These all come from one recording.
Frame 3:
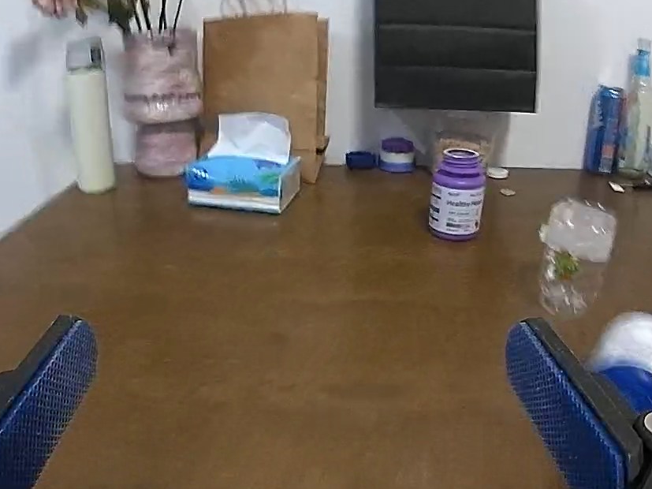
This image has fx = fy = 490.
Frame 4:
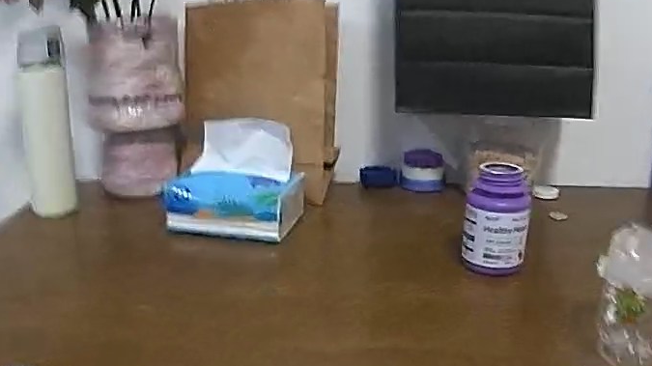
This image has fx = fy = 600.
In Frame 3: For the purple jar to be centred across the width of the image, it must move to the left.
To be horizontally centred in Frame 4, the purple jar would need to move left.
